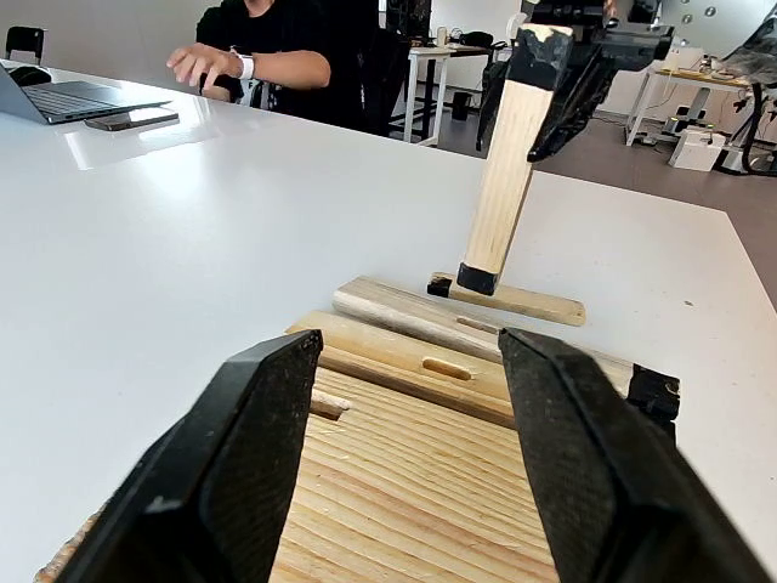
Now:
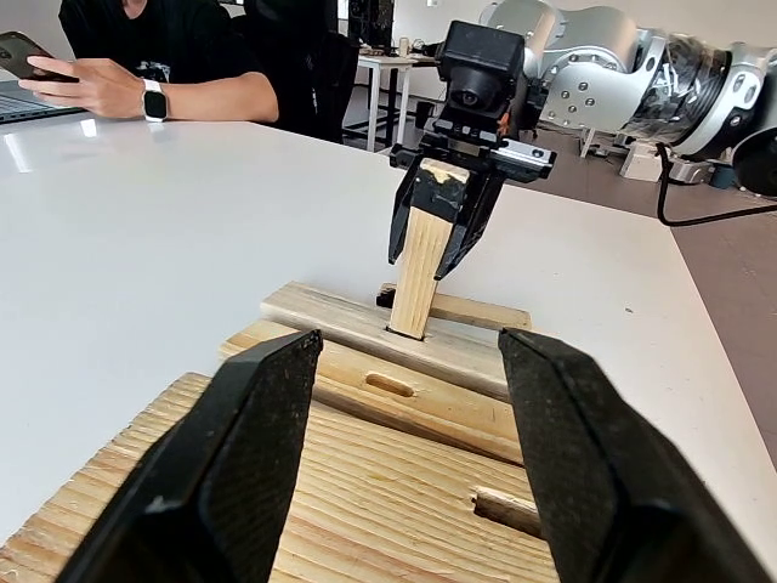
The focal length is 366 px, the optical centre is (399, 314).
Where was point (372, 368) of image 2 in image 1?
[427, 354]
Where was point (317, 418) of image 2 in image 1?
[382, 396]
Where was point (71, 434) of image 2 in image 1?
[158, 404]
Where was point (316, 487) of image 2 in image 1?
[385, 459]
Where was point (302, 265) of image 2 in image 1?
[354, 255]
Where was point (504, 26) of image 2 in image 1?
hidden
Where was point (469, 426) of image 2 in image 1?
hidden
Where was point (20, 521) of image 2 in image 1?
[116, 481]
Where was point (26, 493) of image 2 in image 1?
[121, 456]
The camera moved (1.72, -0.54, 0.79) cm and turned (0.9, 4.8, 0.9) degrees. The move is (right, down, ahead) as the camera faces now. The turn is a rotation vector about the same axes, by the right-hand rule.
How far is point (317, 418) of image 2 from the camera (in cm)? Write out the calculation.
Match in image 1: (382, 396)
Lens distortion: small
Without the rotation = (382, 396) rotated by (-0.9, -4.8, -0.9) degrees = (352, 403)
Parallax in x = 352 - 317 = 35 px
Pixels from centre = 352 - 399 = -47 px
Depth = (focal length * move right - pixels from centre * move ahead) / parallax = (366 * 1.72 - (-47) * 0.79) / 35 = (629.52 - (-37.13)) / 35 = 666.65 / 35 = 19.0 cm
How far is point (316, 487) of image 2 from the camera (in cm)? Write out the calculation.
Match in image 1: (385, 459)
Lens distortion: small
Without the rotation = (385, 459) rotated by (-0.9, -4.8, -0.9) degrees = (356, 467)
Parallax in x = 356 - 316 = 40 px
Pixels from centre = 356 - 399 = -43 px
Depth = (focal length * move right - pixels from centre * move ahead) / parallax = (366 * 1.72 - (-43) * 0.79) / 40 = (629.52 - (-33.97)) / 40 = 663.49 / 40 = 16.6 cm
